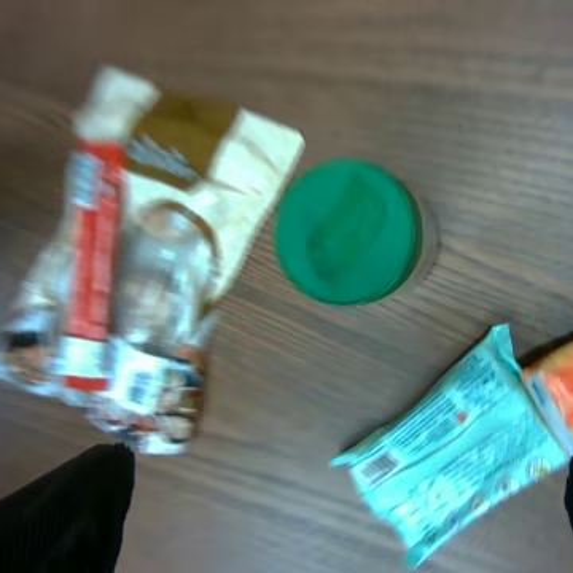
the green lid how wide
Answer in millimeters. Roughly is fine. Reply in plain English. Best guess: 64 millimetres.
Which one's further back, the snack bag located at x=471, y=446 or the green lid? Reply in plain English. The snack bag is farther.
